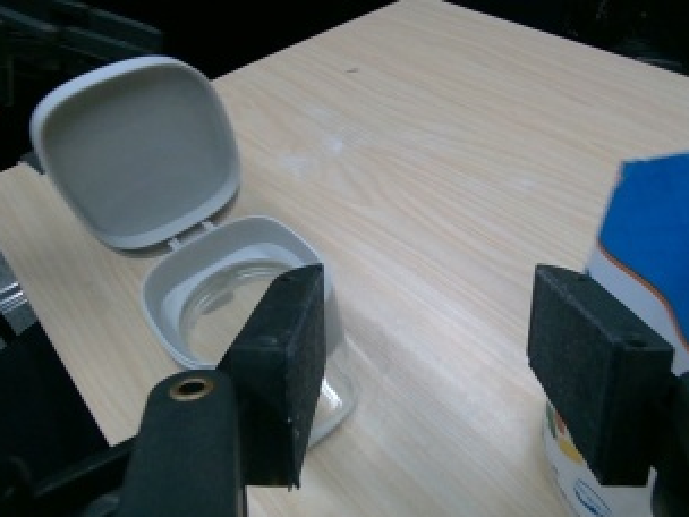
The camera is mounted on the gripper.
Looking at the pale grey lid, how wide is it?
[A] 18.4 cm [B] 29.1 cm [C] 11.6 cm [D] 7.3 cm
=> [D]
Give me the depth of the pale grey lid.
[A] 13.0 cm [B] 20.3 cm
=> [B]
